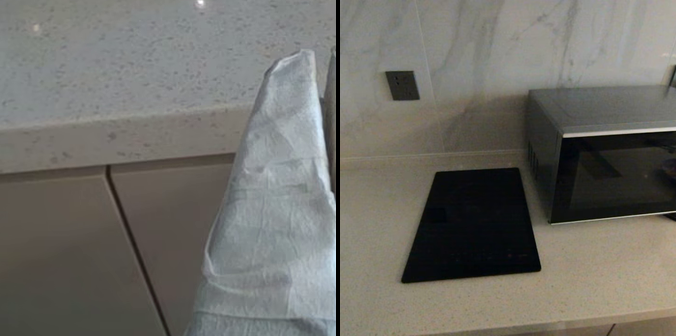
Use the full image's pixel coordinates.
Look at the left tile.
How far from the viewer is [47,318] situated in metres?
0.496

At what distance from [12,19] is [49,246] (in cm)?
15.0

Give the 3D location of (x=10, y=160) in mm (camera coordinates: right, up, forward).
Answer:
(-85, 6, 361)

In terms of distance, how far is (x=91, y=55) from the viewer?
382 millimetres

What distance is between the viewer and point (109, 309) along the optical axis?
1.597 ft

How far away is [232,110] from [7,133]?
0.398 ft

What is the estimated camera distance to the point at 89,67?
0.376 meters

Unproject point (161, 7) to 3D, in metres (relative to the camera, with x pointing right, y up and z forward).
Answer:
(-0.004, 0.105, 0.404)

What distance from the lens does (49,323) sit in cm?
50.5

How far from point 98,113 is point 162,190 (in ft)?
0.205

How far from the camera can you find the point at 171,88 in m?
0.352

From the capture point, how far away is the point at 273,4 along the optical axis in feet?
1.270

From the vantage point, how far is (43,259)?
0.435 meters

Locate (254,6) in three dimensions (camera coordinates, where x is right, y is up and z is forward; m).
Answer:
(0.055, 0.104, 0.389)

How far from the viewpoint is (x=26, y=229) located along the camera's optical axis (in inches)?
16.06
